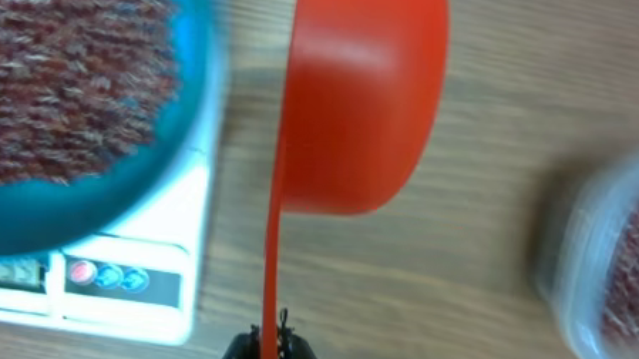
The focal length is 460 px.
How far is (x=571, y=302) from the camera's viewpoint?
0.735 ft

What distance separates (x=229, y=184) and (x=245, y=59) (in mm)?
72

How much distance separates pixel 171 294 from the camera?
25.1 cm

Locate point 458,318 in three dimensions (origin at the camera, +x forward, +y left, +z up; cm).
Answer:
(29.2, -8.6, -8.6)

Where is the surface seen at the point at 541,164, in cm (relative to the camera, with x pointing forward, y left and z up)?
(28.7, -13.2, 0.9)

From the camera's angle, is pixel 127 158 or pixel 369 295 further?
pixel 369 295

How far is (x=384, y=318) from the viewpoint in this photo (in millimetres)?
286

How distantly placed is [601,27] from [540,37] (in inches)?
1.44

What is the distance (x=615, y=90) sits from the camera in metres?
0.287

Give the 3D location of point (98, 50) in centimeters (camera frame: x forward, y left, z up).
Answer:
(20.6, 10.2, 6.0)

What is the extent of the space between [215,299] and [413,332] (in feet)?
0.406

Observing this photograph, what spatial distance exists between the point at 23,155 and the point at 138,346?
135 millimetres

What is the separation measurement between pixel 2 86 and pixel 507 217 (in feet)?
0.918

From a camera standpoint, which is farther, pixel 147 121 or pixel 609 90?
pixel 609 90

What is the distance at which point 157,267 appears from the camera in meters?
0.247

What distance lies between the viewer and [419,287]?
0.941 ft

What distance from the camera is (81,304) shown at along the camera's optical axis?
0.815ft

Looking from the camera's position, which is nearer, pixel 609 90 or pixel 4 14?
pixel 4 14

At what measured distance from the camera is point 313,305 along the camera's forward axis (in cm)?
28.1

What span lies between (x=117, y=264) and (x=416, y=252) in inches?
6.84

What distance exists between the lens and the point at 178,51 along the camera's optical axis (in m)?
0.211
